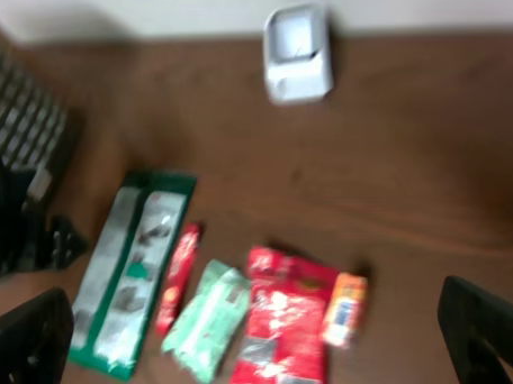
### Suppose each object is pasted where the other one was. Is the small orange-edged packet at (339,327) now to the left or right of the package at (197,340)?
left

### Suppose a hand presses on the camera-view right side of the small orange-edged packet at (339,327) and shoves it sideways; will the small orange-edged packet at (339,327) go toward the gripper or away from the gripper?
toward the gripper

